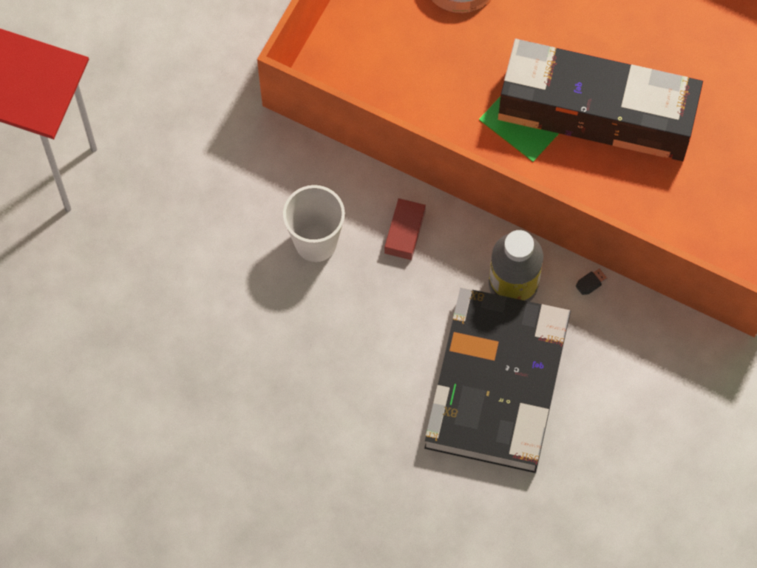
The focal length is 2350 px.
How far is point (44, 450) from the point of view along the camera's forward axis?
2484mm

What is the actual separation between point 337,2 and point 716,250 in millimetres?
513

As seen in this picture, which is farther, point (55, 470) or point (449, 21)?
point (449, 21)

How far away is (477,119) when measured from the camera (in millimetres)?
2613

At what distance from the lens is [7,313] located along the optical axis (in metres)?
2.54

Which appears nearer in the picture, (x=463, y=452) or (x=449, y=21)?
(x=463, y=452)

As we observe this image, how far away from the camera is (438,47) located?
2.64 m

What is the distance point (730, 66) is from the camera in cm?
263.5

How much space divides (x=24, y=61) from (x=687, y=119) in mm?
710

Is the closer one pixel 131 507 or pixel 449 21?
pixel 131 507

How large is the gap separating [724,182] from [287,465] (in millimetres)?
574

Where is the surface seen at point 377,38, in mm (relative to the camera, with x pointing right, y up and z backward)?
(-1, 277, -2648)

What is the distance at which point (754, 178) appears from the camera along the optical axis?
258.7 cm

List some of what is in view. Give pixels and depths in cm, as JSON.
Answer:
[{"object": "box", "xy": [599, 100], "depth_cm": 254.3}, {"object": "cup", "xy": [314, 221], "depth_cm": 256.3}]

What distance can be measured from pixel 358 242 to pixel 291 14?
10.13 inches

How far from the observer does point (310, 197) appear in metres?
2.52

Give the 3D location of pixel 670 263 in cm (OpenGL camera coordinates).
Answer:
(30.5, 2.1, -245.9)

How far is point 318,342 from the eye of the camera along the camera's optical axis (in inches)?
99.43
